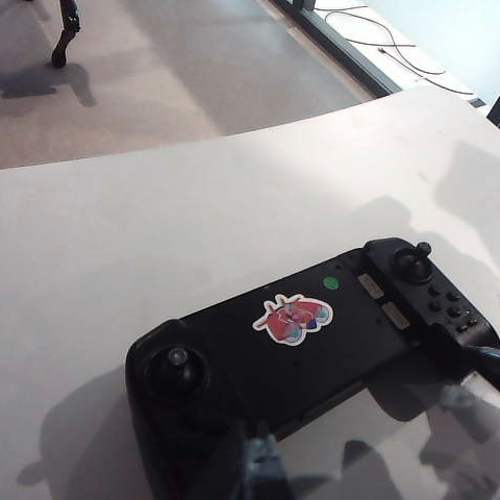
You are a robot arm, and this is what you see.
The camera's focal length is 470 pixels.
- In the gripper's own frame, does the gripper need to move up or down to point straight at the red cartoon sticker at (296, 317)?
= down
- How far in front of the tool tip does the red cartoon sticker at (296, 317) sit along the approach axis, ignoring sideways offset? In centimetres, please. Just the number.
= 17.3
